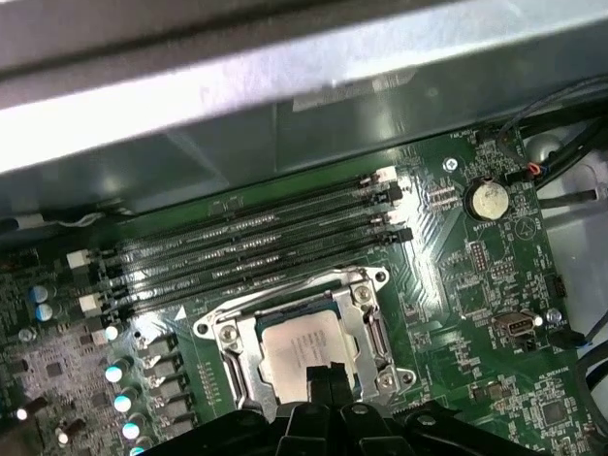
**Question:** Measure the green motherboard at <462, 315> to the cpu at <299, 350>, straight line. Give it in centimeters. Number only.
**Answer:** 8.9

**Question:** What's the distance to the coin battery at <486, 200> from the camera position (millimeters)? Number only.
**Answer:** 199

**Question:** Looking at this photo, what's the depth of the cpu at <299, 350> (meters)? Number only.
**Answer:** 0.189

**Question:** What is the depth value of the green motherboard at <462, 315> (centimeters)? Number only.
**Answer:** 20.4

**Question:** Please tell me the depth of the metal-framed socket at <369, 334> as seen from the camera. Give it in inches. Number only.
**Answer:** 7.6

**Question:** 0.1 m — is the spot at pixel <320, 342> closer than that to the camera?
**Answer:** no

